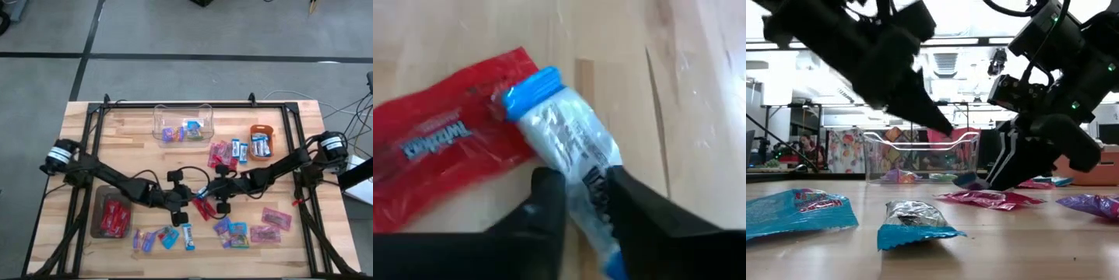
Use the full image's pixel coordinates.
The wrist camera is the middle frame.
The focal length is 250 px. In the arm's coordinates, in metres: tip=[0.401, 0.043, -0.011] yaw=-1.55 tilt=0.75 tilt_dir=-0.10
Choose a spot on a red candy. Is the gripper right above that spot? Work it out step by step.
Red candy: pixel (422, 152)
Going straight down, the gripper lands at: (593, 181)
Gap right in the picture ≈ -0.067 m
Gap up in the picture ≈ 0.006 m
Picture right, in the arm's axes = (cos(yaw), sin(yaw)) = (cos(-1.55), sin(-1.55)) = (0.021, -1.000)
Picture up, in the arm's axes = (-sin(yaw), cos(yaw)) = (1.000, 0.021)
Move = gap right × picture right + gap up × picture up = -0.067 × (0.021, -1.000) + 0.006 × (1.000, 0.021) = (0.005, 0.067) m
Target = tip + move = (0.401, 0.043) + (0.005, 0.067) = (0.406, 0.110) m
Length of the move = √(0.005² + 0.067²) = 0.067 m
Lined up (within 0.02 m)? 0.067 ≥ 0.02, so no
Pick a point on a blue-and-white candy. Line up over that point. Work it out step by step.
Blue-and-white candy: pixel (566, 144)
Going straight down, the gripper lands at: (593, 181)
Gap right in the picture ≈ -0.014 m
Gap up in the picture ≈ 0.010 m
Picture right, in the arm's axes = (cos(yaw), sin(yaw)) = (cos(-1.55), sin(-1.55)) = (0.021, -1.000)
Picture up, in the arm's axes = (-sin(yaw), cos(yaw)) = (1.000, 0.021)
Move = gap right × picture right + gap up × picture up = -0.014 × (0.021, -1.000) + 0.010 × (1.000, 0.021) = (0.010, 0.014) m
Target = tip + move = (0.401, 0.043) + (0.010, 0.014) = (0.411, 0.057) m
Length of the move = √(0.010² + 0.014²) = 0.017 m
Lined up before the move (within 0.02 m)? 0.017 < 0.02, so yes
